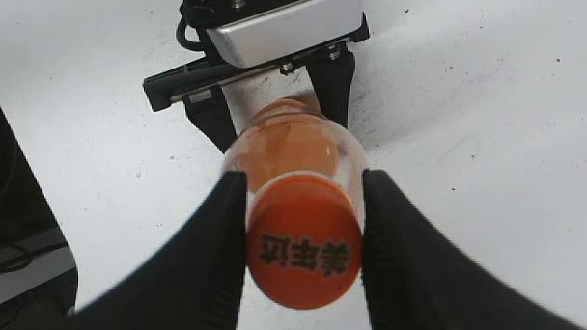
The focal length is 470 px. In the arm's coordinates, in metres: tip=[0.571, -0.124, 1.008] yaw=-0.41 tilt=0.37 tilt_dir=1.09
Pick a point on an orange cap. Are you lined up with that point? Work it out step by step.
Orange cap: at (304, 251)
Where the gripper would land: (306, 211)
Offset right in the image: about -0.001 m
Offset up in the image: about -0.005 m
Image right, in the arm's axes = (cos(yaw), sin(yaw)) = (cos(-0.41), sin(-0.41)) = (0.917, -0.399)
Image up, in the arm's axes = (-sin(yaw), cos(yaw)) = (0.399, 0.917)
Move = offset right * image right + offset up * image up = -0.001 * (0.917, -0.399) + (-0.005) * (0.399, 0.917) = (-0.003, -0.004) m
Goal = tip + move = (0.571, -0.124) + (-0.003, -0.004) = (0.568, -0.128) m
Length of the move = sqrt((-0.003)^2 + (-0.004)^2) = 0.005 m
Lined up (within 0.02 m)? 0.005 < 0.02, so yes
